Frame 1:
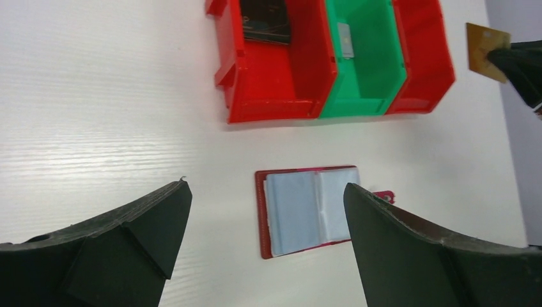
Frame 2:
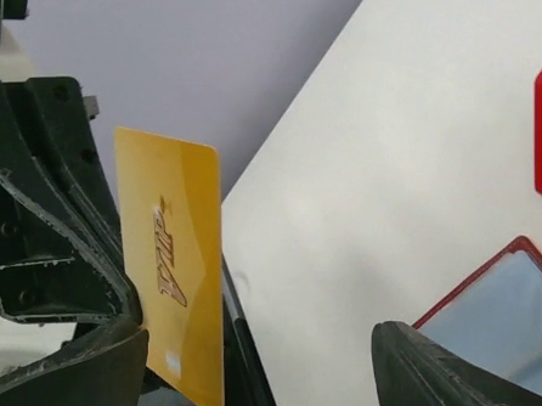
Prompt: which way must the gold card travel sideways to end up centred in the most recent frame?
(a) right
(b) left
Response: a

